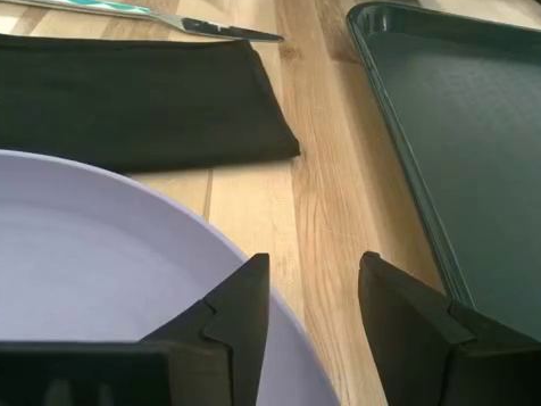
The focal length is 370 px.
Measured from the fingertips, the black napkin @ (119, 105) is 16.7 centimetres away.
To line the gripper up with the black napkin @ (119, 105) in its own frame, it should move 10.4 centimetres to the left and 3.4 centimetres up.
